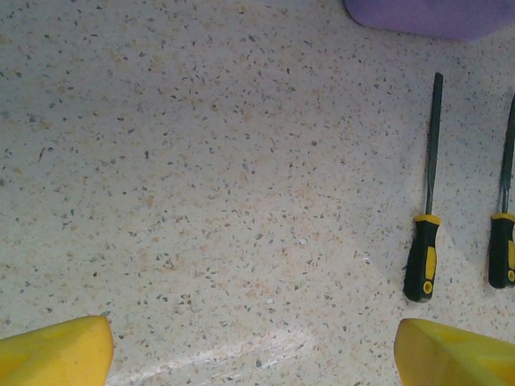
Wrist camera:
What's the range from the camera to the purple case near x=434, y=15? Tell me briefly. About 22.9 cm.
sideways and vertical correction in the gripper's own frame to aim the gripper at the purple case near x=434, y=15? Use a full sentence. Move the gripper 12.0 cm to the right and 8.5 cm up.
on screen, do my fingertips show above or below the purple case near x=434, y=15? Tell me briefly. In the camera image, the fingertips are below the purple case near x=434, y=15.
